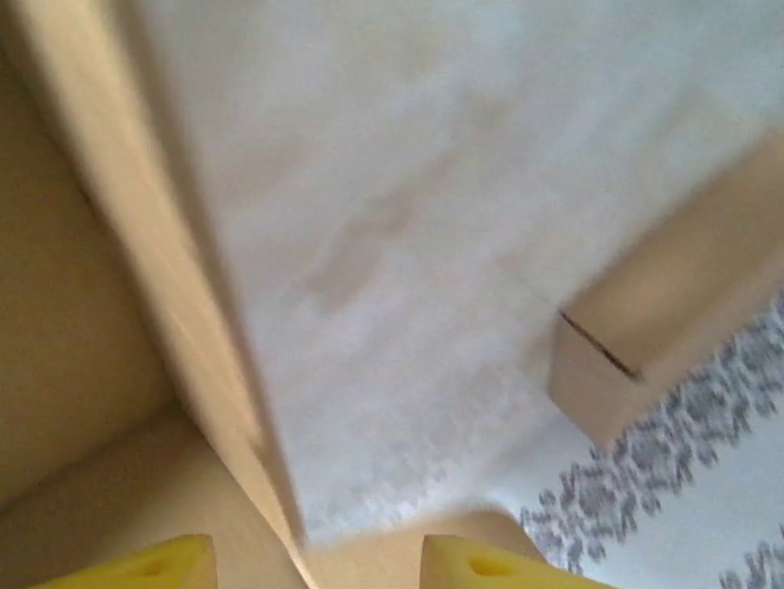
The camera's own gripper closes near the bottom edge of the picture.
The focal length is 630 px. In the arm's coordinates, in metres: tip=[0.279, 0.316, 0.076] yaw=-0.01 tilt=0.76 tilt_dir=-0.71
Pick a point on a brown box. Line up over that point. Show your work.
Brown box: pixel (696, 277)
Where the gripper would land: (115, 285)
Gap right in the image ≈ 0.257 m
Gap up in the image ≈ -0.132 m
Image right, in the arm's axes = (cos(yaw), sin(yaw)) = (cos(-0.01), sin(-0.01)) = (1.000, -0.010)
Image up, in the arm's axes = (-sin(yaw), cos(yaw)) = (0.010, 1.000)
Move = gap right × image right + gap up × image up = 0.257 × (1.000, -0.010) + (-0.132) × (0.010, 1.000) = (0.256, -0.135) m
New position = tip + move = (0.279, 0.316) + (0.256, -0.135) = (0.535, 0.181) m
Distance to move = √(0.256² + (-0.135)²) = 0.289 m
Already lined up (within 0.02 m)? 0.289 ≥ 0.02, so no
